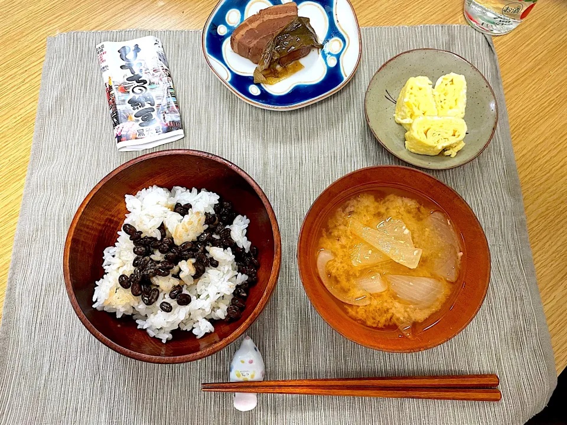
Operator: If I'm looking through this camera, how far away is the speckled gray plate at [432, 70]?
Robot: 387 mm
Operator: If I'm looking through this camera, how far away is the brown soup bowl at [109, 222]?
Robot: 339 mm
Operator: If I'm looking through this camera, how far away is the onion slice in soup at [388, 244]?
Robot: 338 mm
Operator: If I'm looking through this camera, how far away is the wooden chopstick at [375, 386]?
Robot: 343 mm
